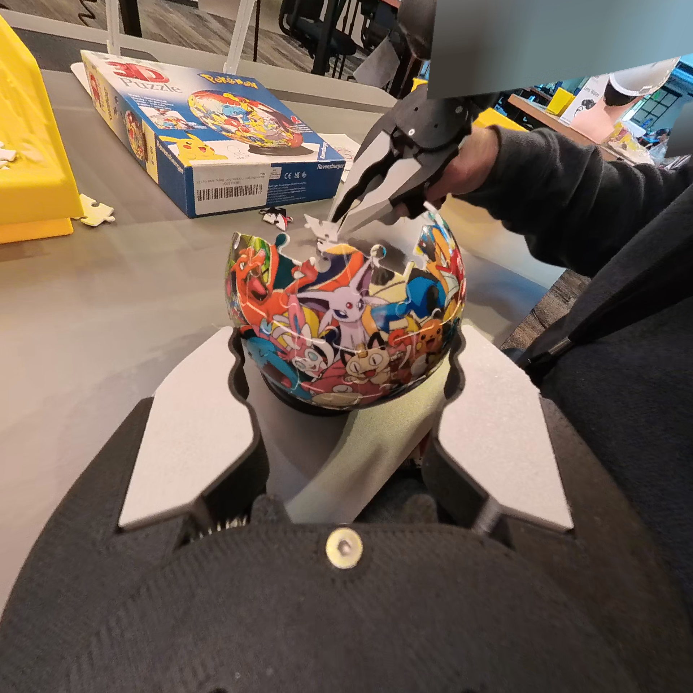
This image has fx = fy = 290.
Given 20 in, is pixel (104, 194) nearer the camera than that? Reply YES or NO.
YES
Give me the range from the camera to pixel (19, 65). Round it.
approx. 6 in
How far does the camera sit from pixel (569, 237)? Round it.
approx. 13 in
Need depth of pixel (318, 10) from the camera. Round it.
approx. 94 in
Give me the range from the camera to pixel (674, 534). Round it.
approx. 5 in
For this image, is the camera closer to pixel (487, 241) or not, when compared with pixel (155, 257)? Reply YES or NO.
NO
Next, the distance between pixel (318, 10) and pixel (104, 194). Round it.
approx. 134 in
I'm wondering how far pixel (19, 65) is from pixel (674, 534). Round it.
approx. 15 in
